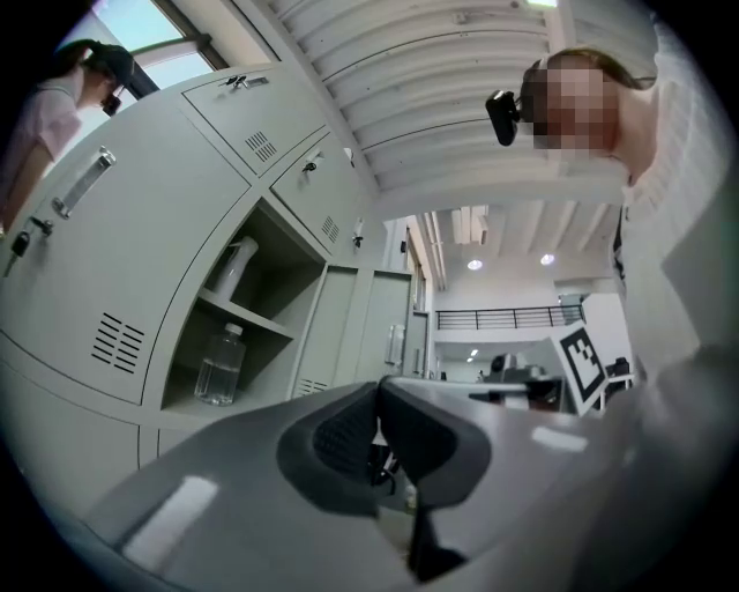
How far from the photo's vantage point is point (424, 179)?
5.177 feet

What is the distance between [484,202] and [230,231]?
1.950m

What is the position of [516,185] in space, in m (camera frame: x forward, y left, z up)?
(1.139, -1.299, 0.996)

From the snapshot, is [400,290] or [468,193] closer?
[400,290]

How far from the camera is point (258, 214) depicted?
0.341 m

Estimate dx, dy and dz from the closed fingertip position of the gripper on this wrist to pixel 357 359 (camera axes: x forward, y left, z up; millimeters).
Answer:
(255, 40, -83)

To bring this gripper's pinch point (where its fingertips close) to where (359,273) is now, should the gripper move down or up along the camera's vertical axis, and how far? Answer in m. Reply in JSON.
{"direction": "up", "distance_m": 0.115}

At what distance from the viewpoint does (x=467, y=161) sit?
4.245 ft

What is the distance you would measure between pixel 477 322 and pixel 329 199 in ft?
20.788

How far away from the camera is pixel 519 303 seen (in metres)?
4.914

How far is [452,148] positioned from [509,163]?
1.942ft

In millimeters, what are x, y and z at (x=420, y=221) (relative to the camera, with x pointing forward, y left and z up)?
(4636, -1386, 2129)

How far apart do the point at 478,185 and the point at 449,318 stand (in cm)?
533.5

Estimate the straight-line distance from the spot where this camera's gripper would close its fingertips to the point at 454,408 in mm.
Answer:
52

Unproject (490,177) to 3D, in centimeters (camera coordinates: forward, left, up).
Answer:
(125.2, -109.8, 110.6)

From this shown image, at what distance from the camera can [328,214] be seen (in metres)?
0.492

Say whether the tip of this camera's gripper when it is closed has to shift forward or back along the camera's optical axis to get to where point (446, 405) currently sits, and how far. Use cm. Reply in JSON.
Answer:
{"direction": "back", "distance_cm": 3.9}

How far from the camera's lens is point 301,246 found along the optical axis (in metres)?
0.430

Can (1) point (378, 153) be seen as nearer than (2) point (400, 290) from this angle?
No

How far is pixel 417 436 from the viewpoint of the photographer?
6.9 centimetres

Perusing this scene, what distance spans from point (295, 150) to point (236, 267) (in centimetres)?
34.5

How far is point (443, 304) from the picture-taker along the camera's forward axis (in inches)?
240.44

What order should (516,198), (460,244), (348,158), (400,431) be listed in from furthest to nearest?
(460,244) > (516,198) > (348,158) > (400,431)

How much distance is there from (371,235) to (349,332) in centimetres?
51.1

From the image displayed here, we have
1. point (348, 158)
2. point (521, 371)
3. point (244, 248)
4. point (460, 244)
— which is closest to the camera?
point (521, 371)

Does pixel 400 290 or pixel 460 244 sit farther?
pixel 460 244

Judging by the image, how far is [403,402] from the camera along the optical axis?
83mm
